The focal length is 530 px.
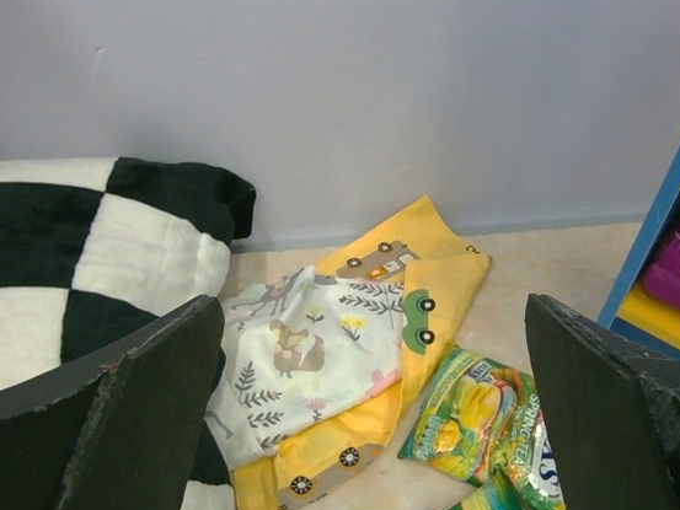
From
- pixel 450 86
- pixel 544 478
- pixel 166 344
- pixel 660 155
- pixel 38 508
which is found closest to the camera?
pixel 38 508

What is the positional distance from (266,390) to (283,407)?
0.024 metres

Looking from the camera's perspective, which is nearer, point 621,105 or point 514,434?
point 514,434

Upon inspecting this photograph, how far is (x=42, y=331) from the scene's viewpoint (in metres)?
0.353

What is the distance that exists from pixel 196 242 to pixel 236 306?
0.096 metres

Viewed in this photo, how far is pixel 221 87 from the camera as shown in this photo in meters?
0.582

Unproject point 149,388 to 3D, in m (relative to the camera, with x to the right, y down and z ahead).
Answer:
(-0.036, 0.025, 0.104)

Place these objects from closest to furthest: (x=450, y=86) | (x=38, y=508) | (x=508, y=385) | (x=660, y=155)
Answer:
(x=38, y=508) < (x=508, y=385) < (x=450, y=86) < (x=660, y=155)

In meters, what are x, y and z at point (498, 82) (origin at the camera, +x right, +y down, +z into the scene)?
(0.187, -0.203, 0.609)

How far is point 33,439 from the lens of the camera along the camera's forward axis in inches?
2.76

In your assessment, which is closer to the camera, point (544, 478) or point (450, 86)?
point (544, 478)

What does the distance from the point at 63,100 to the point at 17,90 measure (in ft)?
0.140

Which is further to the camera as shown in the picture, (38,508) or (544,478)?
(544,478)

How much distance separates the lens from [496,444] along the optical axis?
47.2 cm

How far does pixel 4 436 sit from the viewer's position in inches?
2.56

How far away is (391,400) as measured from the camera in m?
0.528

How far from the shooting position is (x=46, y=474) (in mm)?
73

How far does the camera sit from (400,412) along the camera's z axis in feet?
1.686

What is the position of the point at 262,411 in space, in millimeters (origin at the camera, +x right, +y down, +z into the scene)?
(-71, 144, 499)

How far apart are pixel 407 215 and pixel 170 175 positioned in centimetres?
30.5

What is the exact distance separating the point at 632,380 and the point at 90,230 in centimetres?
44.9

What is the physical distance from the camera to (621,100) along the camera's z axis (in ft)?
2.091
